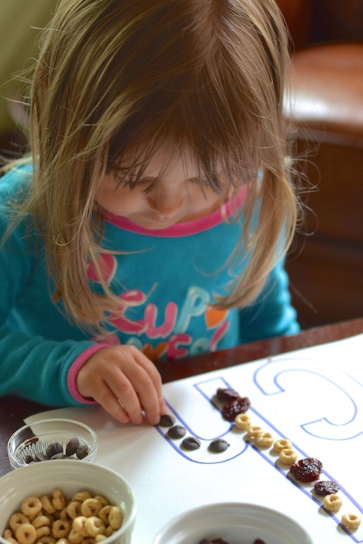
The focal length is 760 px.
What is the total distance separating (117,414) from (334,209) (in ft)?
3.06

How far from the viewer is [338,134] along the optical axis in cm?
150

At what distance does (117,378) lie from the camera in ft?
2.43

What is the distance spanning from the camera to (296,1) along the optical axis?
5.87 feet

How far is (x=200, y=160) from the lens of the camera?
701 millimetres

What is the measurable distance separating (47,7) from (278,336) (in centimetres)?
153

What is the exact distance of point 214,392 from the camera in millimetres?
801

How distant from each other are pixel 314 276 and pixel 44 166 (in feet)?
3.25

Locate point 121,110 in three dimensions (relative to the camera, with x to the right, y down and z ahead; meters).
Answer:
(-0.05, -0.14, 0.67)

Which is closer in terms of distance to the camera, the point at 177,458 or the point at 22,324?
the point at 177,458

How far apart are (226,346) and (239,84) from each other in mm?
468

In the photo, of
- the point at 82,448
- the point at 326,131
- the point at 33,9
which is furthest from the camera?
the point at 33,9

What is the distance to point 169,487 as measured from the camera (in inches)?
26.0

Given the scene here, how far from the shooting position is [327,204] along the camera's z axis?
5.08ft

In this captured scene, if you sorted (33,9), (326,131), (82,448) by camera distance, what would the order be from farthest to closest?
(33,9)
(326,131)
(82,448)

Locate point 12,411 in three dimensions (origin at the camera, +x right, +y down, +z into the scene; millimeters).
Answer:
(-171, 142, 762)

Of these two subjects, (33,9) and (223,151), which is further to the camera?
(33,9)

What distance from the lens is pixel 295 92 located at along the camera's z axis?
143 cm

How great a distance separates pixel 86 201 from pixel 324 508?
365 millimetres

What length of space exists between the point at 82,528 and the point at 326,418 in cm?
32

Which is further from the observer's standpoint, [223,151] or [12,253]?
[12,253]

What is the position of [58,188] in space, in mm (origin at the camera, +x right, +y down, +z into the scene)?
(-122, -82, 756)

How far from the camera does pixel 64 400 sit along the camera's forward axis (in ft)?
2.52
